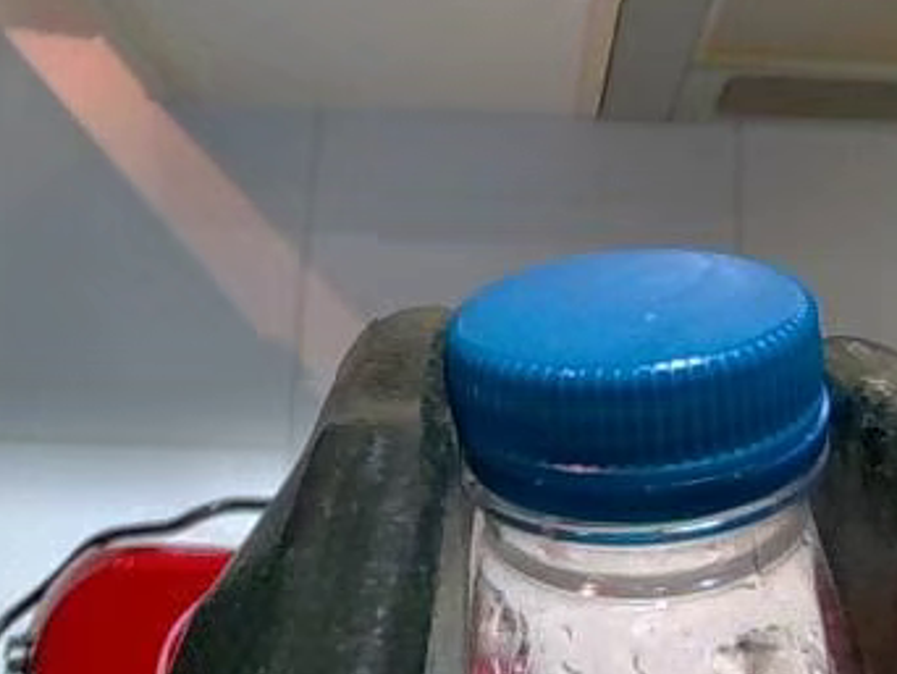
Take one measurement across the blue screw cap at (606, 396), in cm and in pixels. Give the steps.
True size ≈ 2.8 cm
Opposite edges: (455, 415), (824, 369)
Size in the image = √((824 − 455)² + (415 − 369)²) = 372 px
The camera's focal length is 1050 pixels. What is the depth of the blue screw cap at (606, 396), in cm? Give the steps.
Depth = focal length × true size ÷ size in the image = 1050 × 2.8 ÷ 372 = 7.9 cm
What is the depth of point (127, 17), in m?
0.660
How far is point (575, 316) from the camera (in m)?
0.082
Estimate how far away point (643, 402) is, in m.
0.070
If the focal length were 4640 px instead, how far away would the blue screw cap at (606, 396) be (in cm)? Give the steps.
Depth = focal length × true size ÷ size in the image = 4640 × 2.8 ÷ 372 = 34.9 cm
